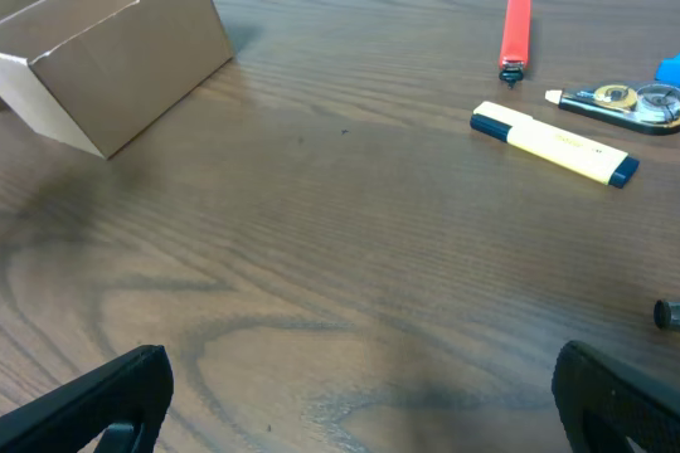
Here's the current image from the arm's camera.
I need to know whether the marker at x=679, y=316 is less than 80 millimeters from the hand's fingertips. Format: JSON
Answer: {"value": false}
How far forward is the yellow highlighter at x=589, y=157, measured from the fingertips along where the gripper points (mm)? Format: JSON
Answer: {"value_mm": 191}
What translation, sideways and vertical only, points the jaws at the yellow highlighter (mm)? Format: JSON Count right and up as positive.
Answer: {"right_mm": 151, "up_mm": 0}
